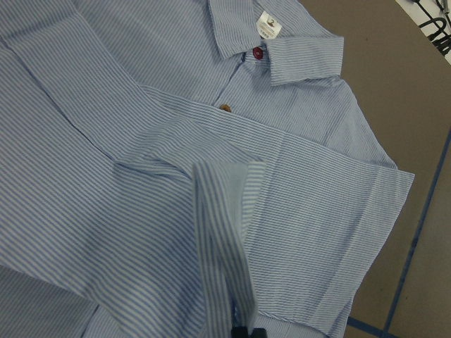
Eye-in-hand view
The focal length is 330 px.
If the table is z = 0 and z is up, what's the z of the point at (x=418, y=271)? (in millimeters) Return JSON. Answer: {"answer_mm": 0}
